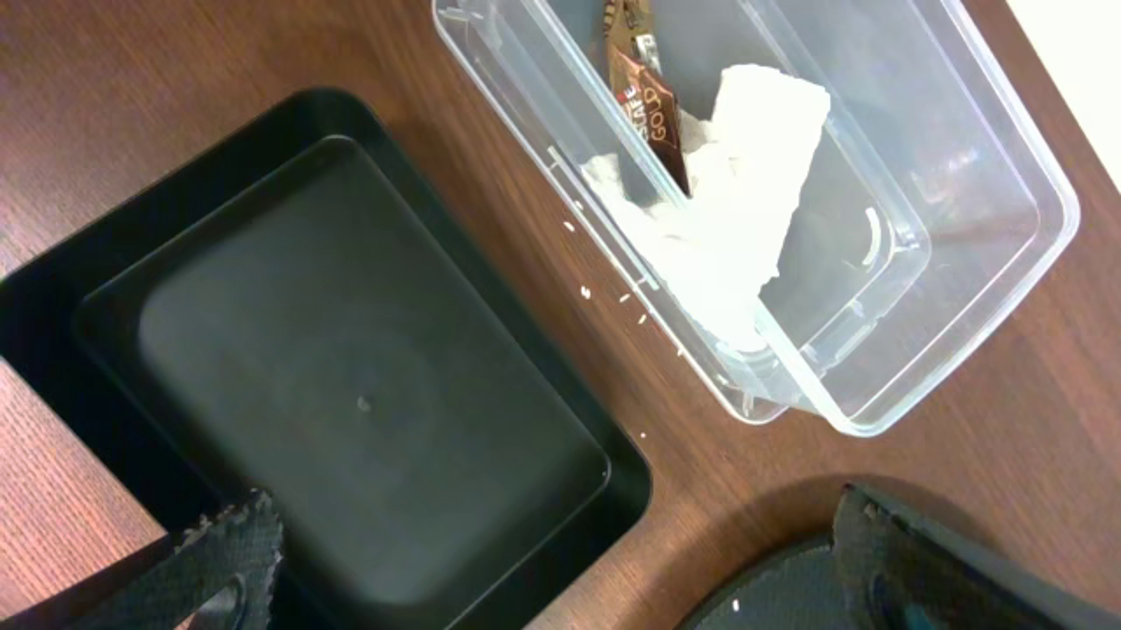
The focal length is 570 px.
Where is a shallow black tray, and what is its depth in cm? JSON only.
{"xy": [270, 335], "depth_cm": 29.7}
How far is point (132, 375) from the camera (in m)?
0.283
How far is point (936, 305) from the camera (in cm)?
31.7
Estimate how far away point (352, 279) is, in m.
0.308
